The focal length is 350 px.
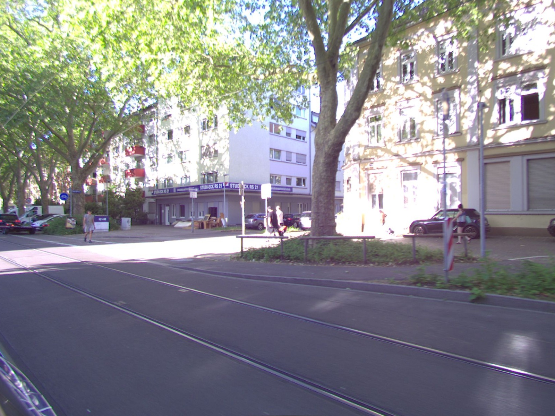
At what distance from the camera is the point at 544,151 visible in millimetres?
16066

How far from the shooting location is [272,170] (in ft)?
125

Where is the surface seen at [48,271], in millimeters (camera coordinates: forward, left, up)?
(9518, 6108, -1652)

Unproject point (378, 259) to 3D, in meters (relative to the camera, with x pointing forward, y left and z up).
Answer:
(9.68, -2.85, -1.42)

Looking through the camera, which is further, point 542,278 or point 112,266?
point 112,266

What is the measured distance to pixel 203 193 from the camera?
33.9 m

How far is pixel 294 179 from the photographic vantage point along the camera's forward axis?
40614 millimetres

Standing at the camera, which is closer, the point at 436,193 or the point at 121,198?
the point at 436,193

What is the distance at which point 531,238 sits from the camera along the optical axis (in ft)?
52.1

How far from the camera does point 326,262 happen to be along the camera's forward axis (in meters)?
9.98

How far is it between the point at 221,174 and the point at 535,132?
25.5 metres

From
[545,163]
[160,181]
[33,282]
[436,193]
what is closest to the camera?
[33,282]

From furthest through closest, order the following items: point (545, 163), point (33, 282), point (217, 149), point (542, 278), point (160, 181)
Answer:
point (160, 181) → point (217, 149) → point (545, 163) → point (33, 282) → point (542, 278)

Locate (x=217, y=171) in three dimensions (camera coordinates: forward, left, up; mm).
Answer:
(34849, 5987, 3607)

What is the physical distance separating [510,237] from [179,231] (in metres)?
25.2

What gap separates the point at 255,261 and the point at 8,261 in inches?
329

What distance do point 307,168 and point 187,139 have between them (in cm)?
1430

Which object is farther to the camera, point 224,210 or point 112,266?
point 224,210

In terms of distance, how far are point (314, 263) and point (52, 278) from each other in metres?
6.61

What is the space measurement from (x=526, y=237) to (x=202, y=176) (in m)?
29.1

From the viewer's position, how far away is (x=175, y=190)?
37.4 metres

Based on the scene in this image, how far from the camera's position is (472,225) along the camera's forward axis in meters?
14.3

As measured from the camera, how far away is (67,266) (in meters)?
10.5
